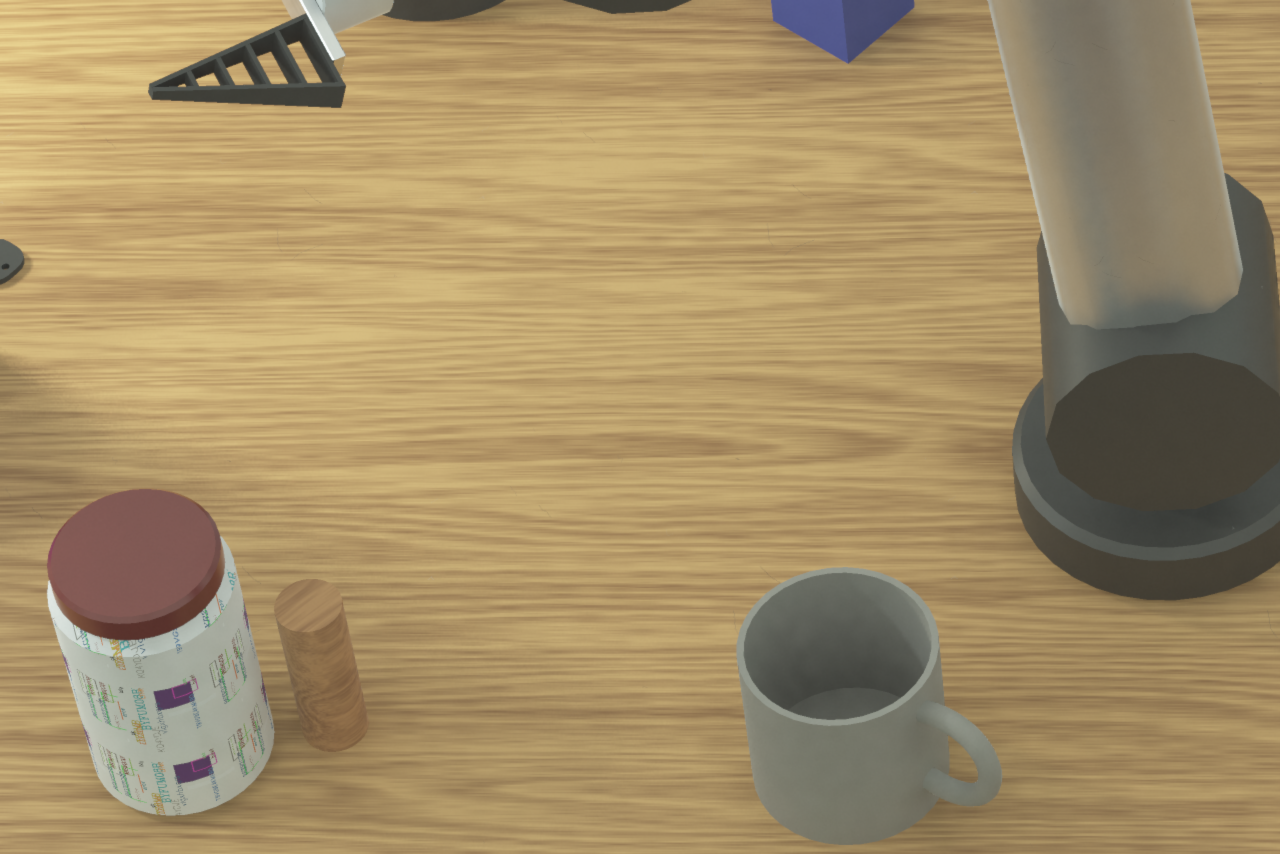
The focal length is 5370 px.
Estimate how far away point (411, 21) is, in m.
2.611
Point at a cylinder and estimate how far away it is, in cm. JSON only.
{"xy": [321, 664], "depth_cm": 227.3}
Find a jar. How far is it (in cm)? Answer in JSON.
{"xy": [159, 652], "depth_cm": 221.4}
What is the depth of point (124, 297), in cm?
250.8
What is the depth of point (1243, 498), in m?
2.315
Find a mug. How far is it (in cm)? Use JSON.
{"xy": [852, 709], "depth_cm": 230.0}
